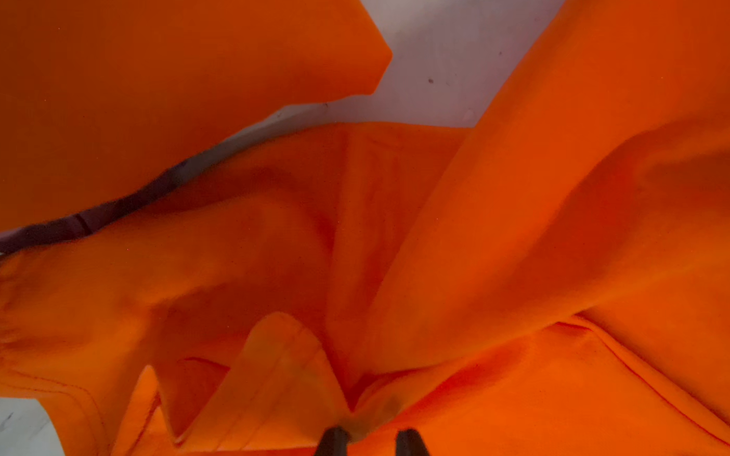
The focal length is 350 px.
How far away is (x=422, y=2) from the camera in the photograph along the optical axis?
0.422 ft

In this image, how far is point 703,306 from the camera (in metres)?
0.134

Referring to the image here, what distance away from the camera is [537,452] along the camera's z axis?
0.495ft

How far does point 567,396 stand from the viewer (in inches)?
5.59

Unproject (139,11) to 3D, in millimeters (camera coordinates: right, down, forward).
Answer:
(-51, -46, 84)

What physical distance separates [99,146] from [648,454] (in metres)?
0.229

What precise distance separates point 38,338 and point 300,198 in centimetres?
10.8

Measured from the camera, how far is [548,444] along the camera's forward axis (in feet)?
0.490

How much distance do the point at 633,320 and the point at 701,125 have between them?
0.236 feet

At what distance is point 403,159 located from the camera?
13.1cm

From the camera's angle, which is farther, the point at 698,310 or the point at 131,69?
the point at 698,310

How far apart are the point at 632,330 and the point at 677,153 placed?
6.9 cm

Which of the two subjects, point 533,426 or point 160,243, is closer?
point 160,243

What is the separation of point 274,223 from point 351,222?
0.093 feet

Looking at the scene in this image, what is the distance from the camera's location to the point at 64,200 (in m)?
0.096

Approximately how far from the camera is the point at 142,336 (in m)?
0.133

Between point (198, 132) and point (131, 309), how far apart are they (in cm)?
7.1

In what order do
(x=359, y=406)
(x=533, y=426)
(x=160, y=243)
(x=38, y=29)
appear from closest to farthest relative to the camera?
(x=38, y=29) → (x=359, y=406) → (x=160, y=243) → (x=533, y=426)

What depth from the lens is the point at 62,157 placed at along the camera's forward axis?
87 millimetres

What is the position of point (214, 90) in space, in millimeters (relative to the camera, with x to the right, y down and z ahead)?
(-39, -33, 94)

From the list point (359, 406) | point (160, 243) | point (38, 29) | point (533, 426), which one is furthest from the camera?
point (533, 426)

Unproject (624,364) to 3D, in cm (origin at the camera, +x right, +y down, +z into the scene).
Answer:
(10.7, 5.3, 13.8)
